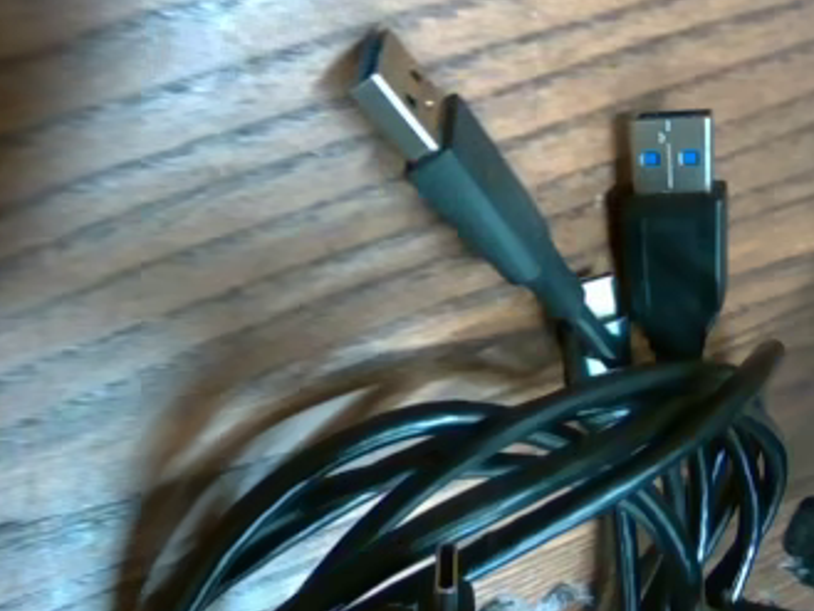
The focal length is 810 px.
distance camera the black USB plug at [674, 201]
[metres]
0.129
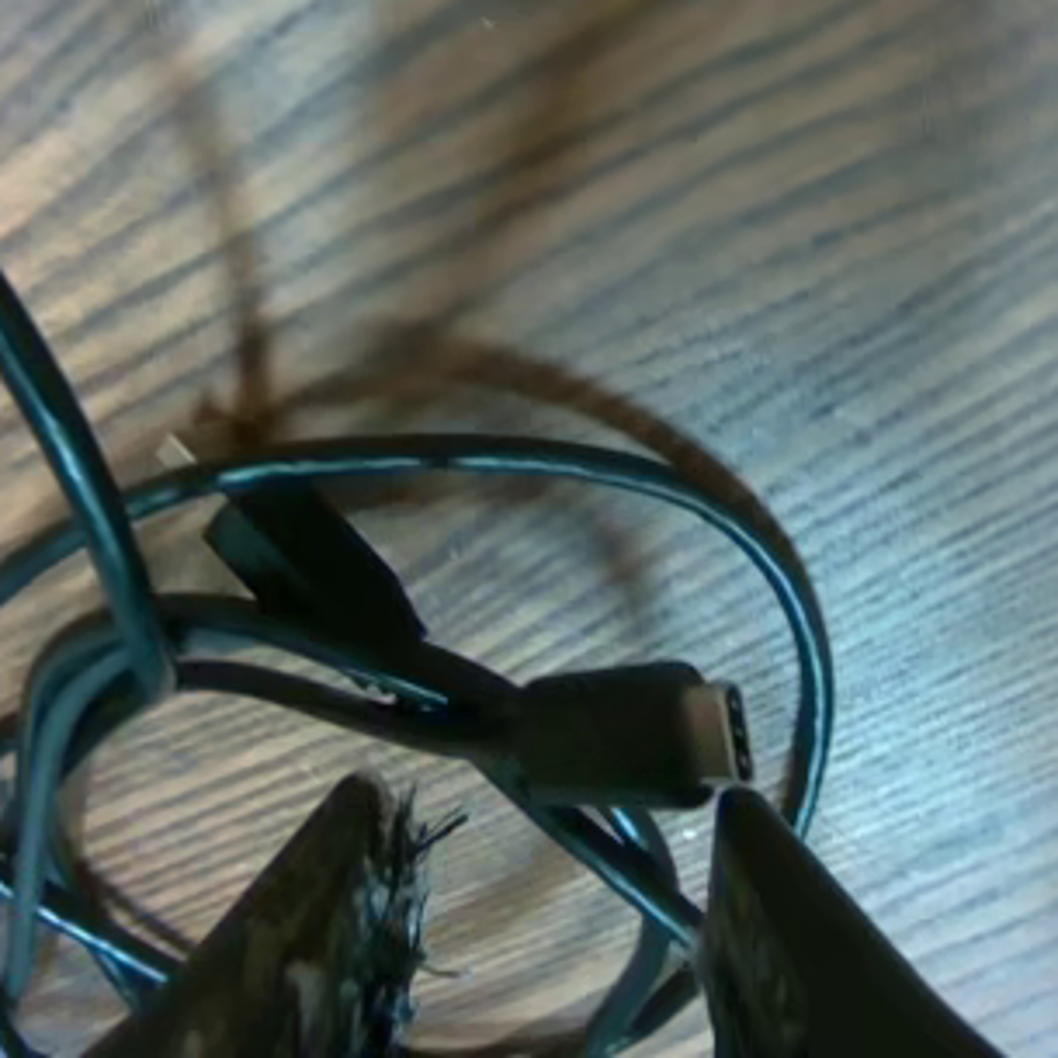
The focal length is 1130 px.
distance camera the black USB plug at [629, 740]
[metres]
0.105
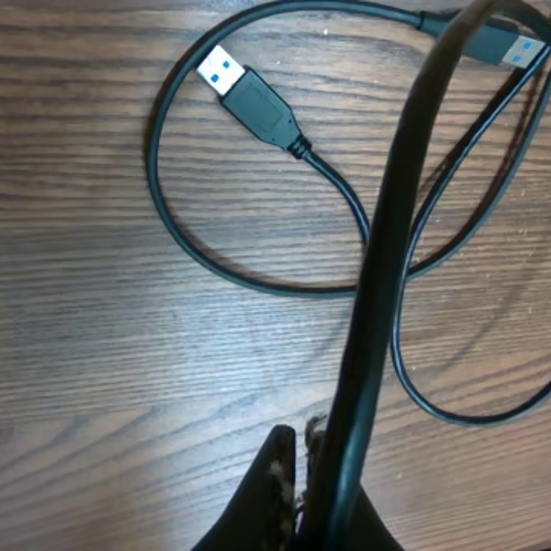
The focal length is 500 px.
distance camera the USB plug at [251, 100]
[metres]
0.174
